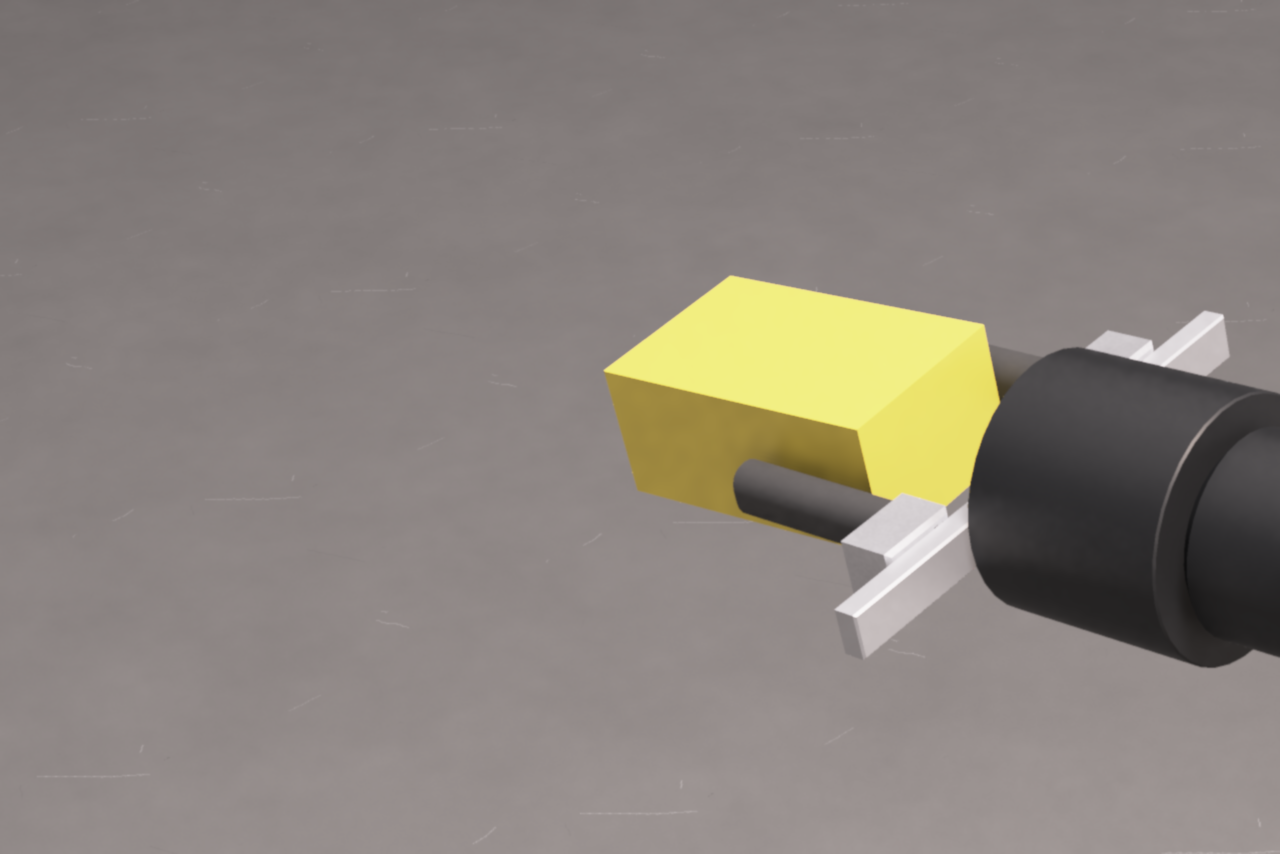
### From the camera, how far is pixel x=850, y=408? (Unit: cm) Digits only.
63.2

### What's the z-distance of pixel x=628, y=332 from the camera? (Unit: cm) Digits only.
131.9

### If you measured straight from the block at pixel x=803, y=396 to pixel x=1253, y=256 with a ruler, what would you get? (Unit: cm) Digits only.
76.4

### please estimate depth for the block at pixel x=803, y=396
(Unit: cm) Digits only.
64.2

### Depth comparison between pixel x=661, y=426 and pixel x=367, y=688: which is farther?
pixel x=367, y=688

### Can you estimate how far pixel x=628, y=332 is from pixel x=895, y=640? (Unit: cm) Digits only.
28.6

